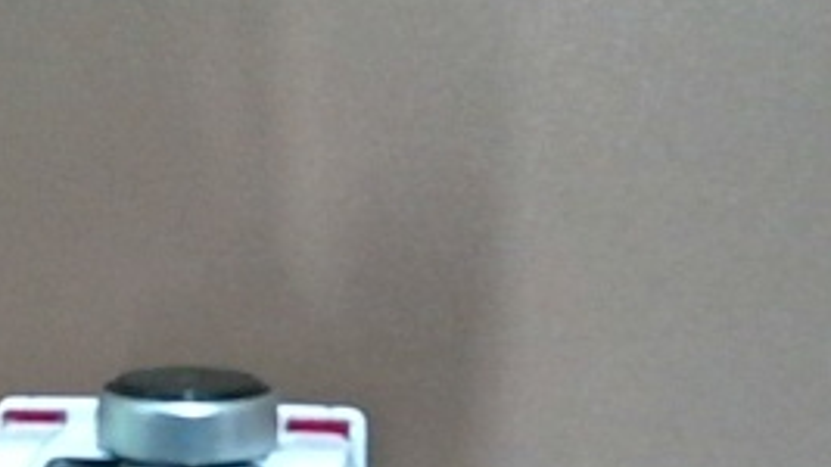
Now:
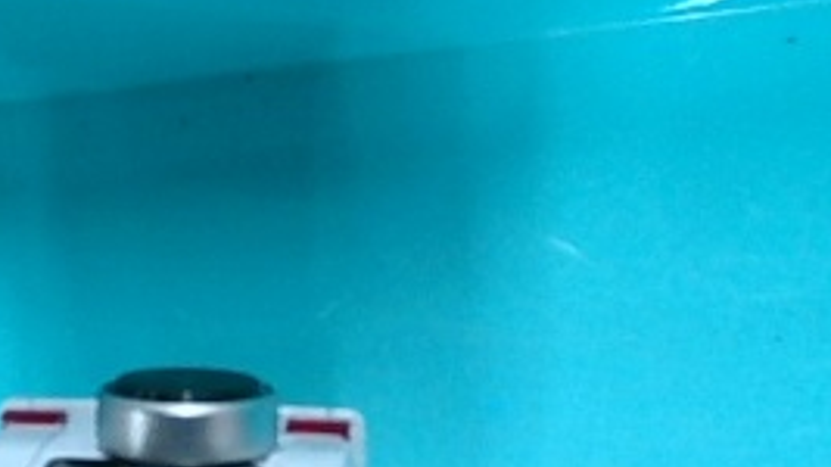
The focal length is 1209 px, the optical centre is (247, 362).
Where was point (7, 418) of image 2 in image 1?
moved
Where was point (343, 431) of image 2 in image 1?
moved
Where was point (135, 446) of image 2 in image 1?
moved
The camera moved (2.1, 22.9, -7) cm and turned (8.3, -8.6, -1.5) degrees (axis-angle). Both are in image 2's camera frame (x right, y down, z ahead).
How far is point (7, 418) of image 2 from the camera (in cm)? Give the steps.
Same point in image 1: it moved, so can't triangulate
Depth: about 14.8 cm
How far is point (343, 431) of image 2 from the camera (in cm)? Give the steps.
Same point in image 1: it moved, so can't triangulate
Depth: about 14.7 cm
